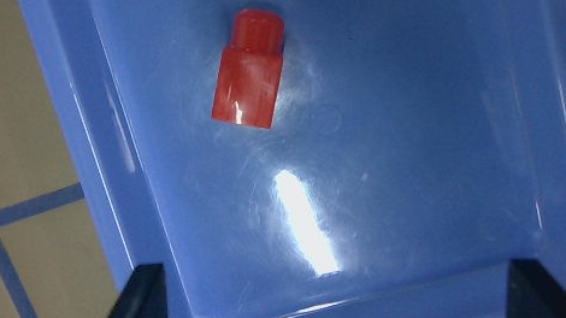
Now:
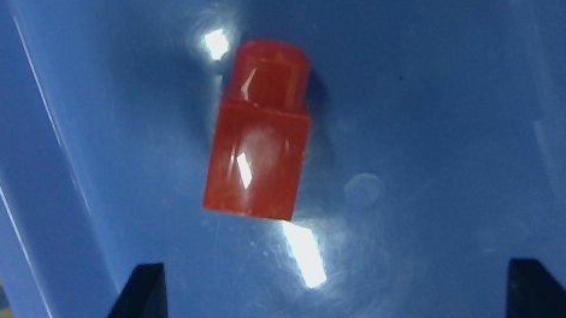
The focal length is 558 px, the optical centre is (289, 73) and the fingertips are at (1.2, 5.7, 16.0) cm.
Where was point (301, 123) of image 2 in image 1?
[277, 63]
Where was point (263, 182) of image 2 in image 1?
[250, 102]
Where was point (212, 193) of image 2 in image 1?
[217, 109]
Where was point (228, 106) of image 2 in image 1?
[228, 51]
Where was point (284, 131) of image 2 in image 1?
[265, 68]
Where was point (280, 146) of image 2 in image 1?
[262, 78]
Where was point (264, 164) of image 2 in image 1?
[251, 90]
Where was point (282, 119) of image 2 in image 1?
[263, 60]
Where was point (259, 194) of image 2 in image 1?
[248, 110]
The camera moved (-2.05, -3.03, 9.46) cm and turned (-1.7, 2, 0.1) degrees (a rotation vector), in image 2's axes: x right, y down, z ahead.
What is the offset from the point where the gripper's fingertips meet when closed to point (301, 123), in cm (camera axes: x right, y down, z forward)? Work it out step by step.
Same point in image 1: (277, 63)
Lens distortion: small
Corrected for the turn = (277, 63) rotated by (1.7, -2, -0.1) degrees = (257, 46)
Parallax in y = 46 - 123 = -77 px
Pixels from centre = 46 - 73 = -27 px
Depth = (focal length · move down - pixels from centre · move ahead) / parallax = (558 · (-3.03) - (-27) · 9.46) / (-77) = (-1690.74 - (-255.42)) / (-77) = -1435.32 / (-77) = 18.6 cm
Right of the camera = (x - centre x) · depth / focal length = (301 - 289) · 18.6 / 558 = 0.4 cm
Down from the camera = (y - centre y) · depth / focal length = (123 - 73) · 18.6 / 558 = 1.7 cm
Offset = (right, down, depth) - fingertips = (0.4, 1.7, 18.6) - (1.2, 5.7, 16.0) = (-0.8, -4.0, 2.6) cm
If I closed now, would that point be between the fingertips? no
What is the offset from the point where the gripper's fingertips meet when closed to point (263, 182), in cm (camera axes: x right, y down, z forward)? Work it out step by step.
Same point in image 1: (250, 102)
Lens distortion: small
Corrected for the turn = (250, 102) rotated by (1.7, -2, -0.1) degrees = (230, 86)
Parallax in y = 86 - 182 = -96 px
Pixels from centre = 86 - 73 = 13 px
Depth = (focal length · move down - pixels from centre · move ahead) / parallax = (558 · (-3.03) - 13 · 9.46) / (-96) = (-1690.74 - 122.98) / (-96) = -1813.72 / (-96) = 18.9 cm
Right of the camera = (x - centre x) · depth / focal length = (263 - 289) · 18.9 / 558 = -0.9 cm
Down from the camera = (y - centre y) · depth / focal length = (182 - 73) · 18.9 / 558 = 3.7 cm
Offset = (right, down, depth) - fingertips = (-0.9, 3.7, 18.9) - (1.2, 5.7, 16.0) = (-2.1, -2.0, 2.9) cm
If I closed now, would that point be between the fingertips? no
